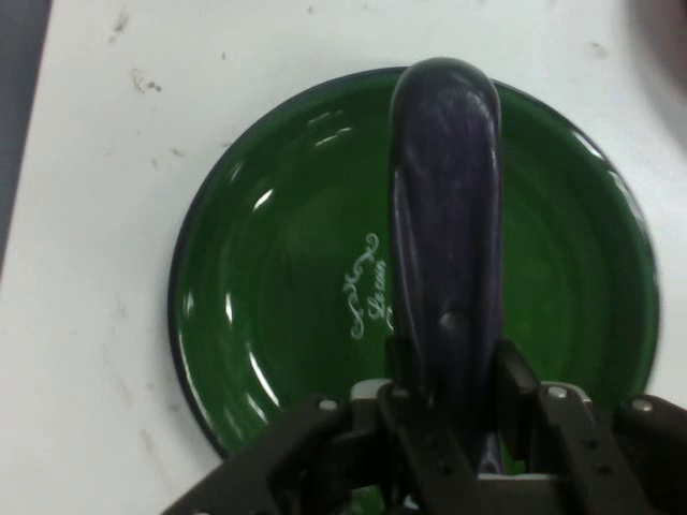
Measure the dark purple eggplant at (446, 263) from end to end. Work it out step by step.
Physical size ~ 9.6 cm
Opposite edges: (445, 59), (447, 415)
Apparent size = sqrt((447 - 445)**2 + (415 - 59)**2) = 356 px
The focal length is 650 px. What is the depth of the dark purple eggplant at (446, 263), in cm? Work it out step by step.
Depth = focal length * physical size / apparent size = 650 * 9.6 / 356 = 17.5 cm
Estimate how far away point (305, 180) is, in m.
0.329
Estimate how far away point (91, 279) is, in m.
0.333
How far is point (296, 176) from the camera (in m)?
0.328
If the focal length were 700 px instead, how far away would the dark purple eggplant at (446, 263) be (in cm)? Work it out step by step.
Depth = focal length * physical size / apparent size = 700 * 9.6 / 356 = 18.9 cm
